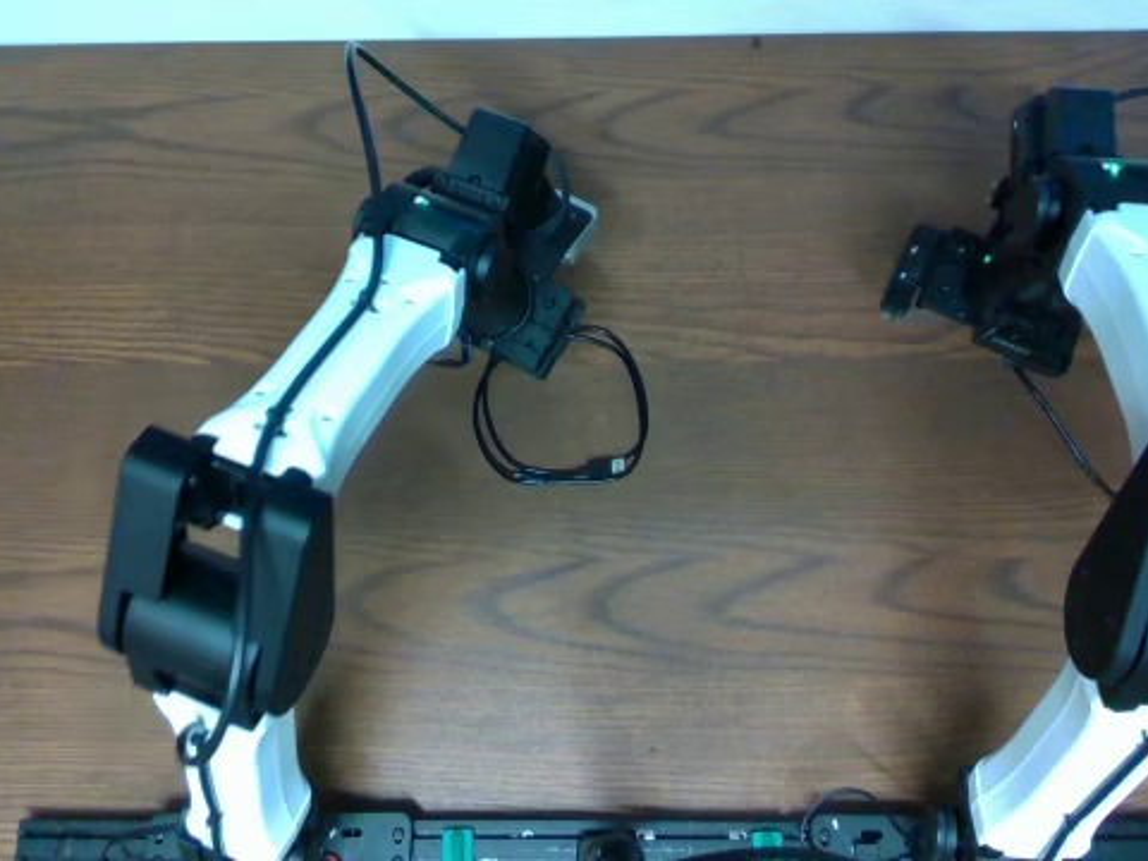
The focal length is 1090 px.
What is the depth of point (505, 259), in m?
0.647
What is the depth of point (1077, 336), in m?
0.801
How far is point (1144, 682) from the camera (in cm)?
49.5
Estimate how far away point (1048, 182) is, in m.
0.624
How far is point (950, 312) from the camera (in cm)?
78.4
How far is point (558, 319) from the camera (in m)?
0.771
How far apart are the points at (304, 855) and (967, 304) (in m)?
0.590
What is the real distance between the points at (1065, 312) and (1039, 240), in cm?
17.1
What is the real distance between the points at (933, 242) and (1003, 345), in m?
0.092
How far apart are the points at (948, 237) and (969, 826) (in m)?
0.404
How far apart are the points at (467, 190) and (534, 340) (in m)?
0.141
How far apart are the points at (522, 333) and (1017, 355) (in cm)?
35.9
